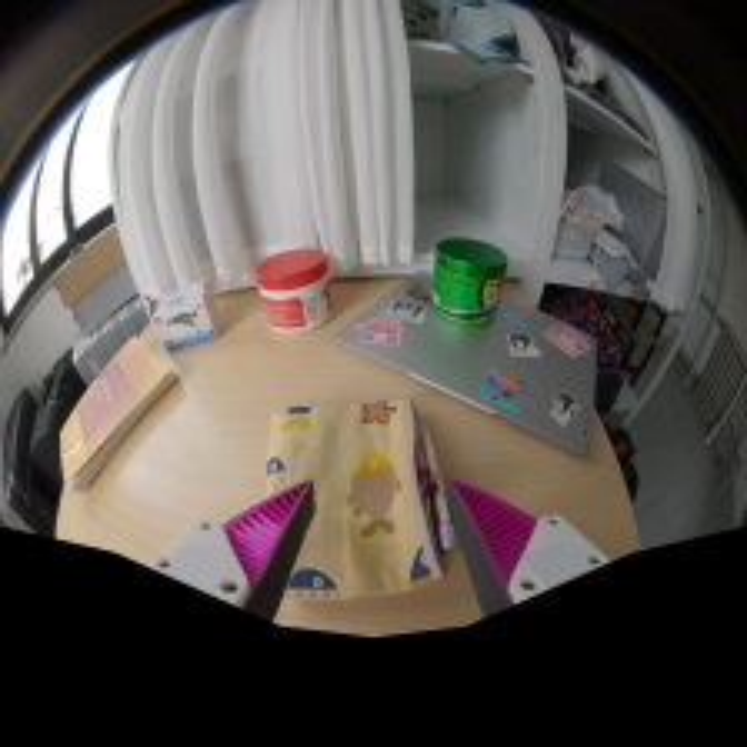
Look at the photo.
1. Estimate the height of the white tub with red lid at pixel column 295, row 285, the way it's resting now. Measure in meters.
0.089
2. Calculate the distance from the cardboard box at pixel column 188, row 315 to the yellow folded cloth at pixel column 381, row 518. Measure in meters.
0.364
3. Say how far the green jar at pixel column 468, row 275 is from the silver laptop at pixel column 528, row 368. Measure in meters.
0.125
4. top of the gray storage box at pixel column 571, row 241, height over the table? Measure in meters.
0.123
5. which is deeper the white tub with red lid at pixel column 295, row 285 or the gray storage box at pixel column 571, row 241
gray storage box
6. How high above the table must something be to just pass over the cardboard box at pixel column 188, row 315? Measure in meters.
0.078
